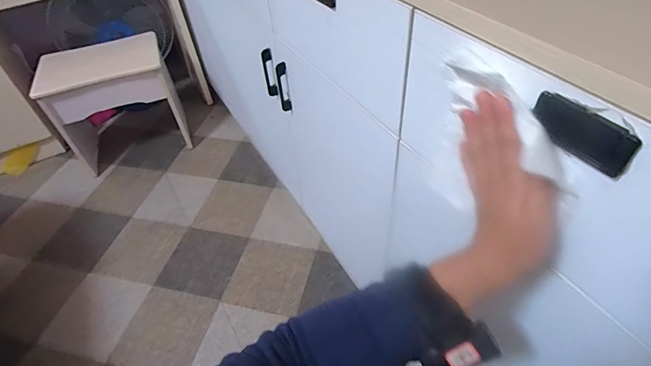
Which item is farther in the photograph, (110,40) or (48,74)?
(110,40)

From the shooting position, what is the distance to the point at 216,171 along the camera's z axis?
1347mm

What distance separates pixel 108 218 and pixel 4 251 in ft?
0.914

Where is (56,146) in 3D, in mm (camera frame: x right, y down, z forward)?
(-975, -132, 1368)

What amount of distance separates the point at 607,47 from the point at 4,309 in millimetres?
1521

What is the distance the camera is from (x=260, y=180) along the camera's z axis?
4.418 feet

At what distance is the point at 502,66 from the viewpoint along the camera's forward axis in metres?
0.307

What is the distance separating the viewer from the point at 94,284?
106.7cm

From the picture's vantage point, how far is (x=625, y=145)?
254mm

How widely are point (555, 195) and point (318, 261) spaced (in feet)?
2.634

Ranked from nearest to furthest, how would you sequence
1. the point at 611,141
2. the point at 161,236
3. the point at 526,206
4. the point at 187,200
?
the point at 611,141 < the point at 526,206 < the point at 161,236 < the point at 187,200

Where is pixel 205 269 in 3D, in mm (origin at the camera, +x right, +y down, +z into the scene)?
(-342, 246, 1075)

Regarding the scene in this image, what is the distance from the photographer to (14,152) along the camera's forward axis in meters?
1.341

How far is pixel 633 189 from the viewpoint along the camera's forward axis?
0.296 meters

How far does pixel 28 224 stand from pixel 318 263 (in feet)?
3.106

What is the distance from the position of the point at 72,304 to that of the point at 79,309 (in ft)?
0.096

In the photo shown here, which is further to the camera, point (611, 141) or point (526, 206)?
point (526, 206)

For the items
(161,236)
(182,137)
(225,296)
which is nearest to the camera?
(225,296)

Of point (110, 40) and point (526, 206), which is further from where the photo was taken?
point (110, 40)

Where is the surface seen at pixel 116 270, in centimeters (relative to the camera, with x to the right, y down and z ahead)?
(-60.1, 25.0, 108.7)

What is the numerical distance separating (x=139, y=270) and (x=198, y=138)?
0.618 metres

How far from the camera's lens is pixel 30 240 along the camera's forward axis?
45.04 inches

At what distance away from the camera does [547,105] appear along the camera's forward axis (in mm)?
289
